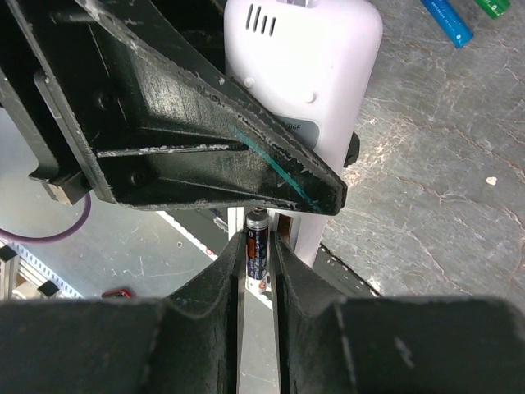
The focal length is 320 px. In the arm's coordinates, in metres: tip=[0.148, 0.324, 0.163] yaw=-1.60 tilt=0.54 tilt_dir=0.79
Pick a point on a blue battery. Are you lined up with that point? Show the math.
Blue battery: at (447, 20)
Spot straight below the gripper: (256, 236)
Error right in the image ≈ 0.067 m
Error up in the image ≈ 0.086 m
Image right, in the arm's axes = (cos(yaw), sin(yaw)) = (cos(-1.60), sin(-1.60)) = (-0.029, -1.000)
Image up, in the arm's axes = (-sin(yaw), cos(yaw)) = (1.000, -0.029)
Move = error right * image right + error up * image up = 0.067 * (-0.029, -1.000) + 0.086 * (1.000, -0.029) = (0.084, -0.069) m
Goal = tip + move = (0.148, 0.324) + (0.084, -0.069) = (0.232, 0.255) m
Length of the move = sqrt(0.084^2 + (-0.069)^2) = 0.109 m
Lined up (within 0.02 m)? 0.109 >= 0.02, so no
